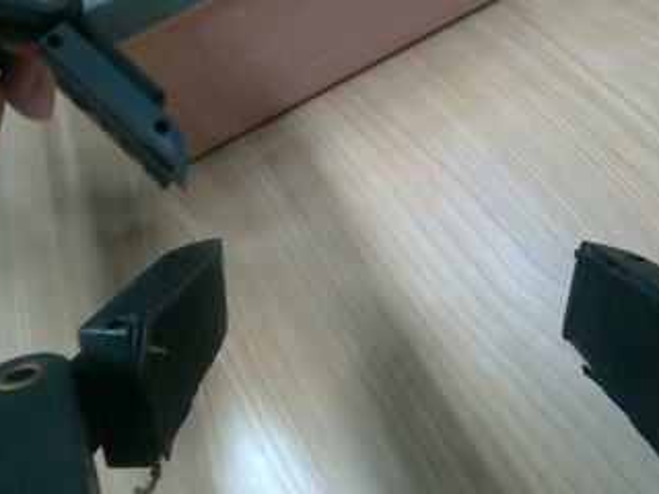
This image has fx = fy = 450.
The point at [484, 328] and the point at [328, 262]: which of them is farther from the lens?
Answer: In terms of distance to the camera, between the point at [484, 328] and the point at [328, 262] the larger belongs to the point at [328, 262].
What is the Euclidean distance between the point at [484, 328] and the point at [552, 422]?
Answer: The vector from the point at [484, 328] to the point at [552, 422] has a length of 3.7 cm.
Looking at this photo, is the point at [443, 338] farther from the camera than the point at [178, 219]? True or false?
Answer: False
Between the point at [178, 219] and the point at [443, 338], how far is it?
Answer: Measured point to point, the point at [443, 338] and the point at [178, 219] are 13.8 cm apart.
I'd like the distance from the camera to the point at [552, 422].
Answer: The distance between the lens and the point at [552, 422] is 13.8 cm.
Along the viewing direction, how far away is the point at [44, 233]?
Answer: The camera depth at the point at [44, 233] is 23.8 cm.
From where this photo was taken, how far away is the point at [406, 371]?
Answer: From the lens, the point at [406, 371] is about 15.8 cm away.
